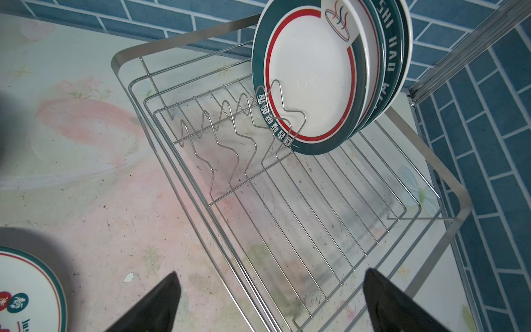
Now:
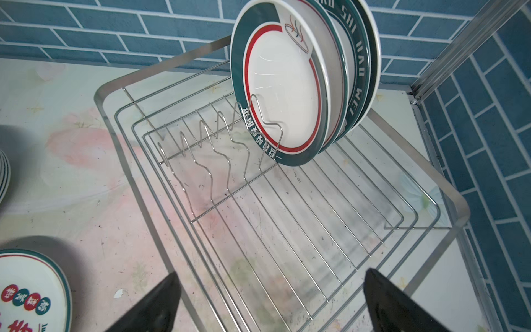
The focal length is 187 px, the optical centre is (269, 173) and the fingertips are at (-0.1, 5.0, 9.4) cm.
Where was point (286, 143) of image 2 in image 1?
[304, 132]
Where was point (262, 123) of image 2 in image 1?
[280, 111]
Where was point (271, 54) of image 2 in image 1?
[303, 39]
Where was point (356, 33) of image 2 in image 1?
[391, 28]
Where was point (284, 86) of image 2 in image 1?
[313, 73]
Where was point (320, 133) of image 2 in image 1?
[350, 122]
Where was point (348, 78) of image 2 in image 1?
[383, 71]
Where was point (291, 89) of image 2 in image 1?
[321, 77]
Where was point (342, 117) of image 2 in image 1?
[371, 109]
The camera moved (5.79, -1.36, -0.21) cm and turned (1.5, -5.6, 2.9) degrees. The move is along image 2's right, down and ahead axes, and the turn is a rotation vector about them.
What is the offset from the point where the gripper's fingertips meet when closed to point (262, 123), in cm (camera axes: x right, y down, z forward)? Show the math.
Same point in image 1: (280, 111)
Lens distortion: small
Without the rotation = (280, 111) rotated by (-1.5, 5.6, -2.9) degrees = (295, 115)
Parallax in x = 295 - 262 = 33 px
Pixels from centre = 295 - 269 = 26 px
Depth = (focal length × move right - pixels from centre × move ahead) / parallax = (187 × 5.79 - 26 × (-0.21)) / 33 = (1082.73 - (-5.46)) / 33 = 1088.19 / 33 = 33.0 cm
Right of the camera ≈ -1.3 cm
Down from the camera ≈ -8.2 cm
From the fingertips = (right, down, depth) - fingertips = (-1.3, -8.2, 33.0) - (-0.1, 5.0, 9.4) = (-1.2, -13.2, 23.6) cm
Would the fingertips close on that exact spot? no
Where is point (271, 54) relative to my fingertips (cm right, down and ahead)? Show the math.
Same point in image 1: (303, 39)
Lens distortion: small
Without the rotation = (303, 39) rotated by (-1.5, 5.6, -2.9) degrees = (315, 42)
Parallax in x = 315 - 271 = 44 px
Pixels from centre = 315 - 269 = 46 px
Depth = (focal length × move right - pixels from centre × move ahead) / parallax = (187 × 5.79 - 46 × (-0.21)) / 44 = (1082.73 - (-9.66)) / 44 = 1092.39 / 44 = 24.8 cm
Right of the camera ≈ 0.3 cm
Down from the camera ≈ -14.9 cm
From the fingertips = (right, down, depth) - fingertips = (0.3, -14.9, 24.8) - (-0.1, 5.0, 9.4) = (0.4, -19.9, 15.4) cm
Would the fingertips close on that exact spot? no
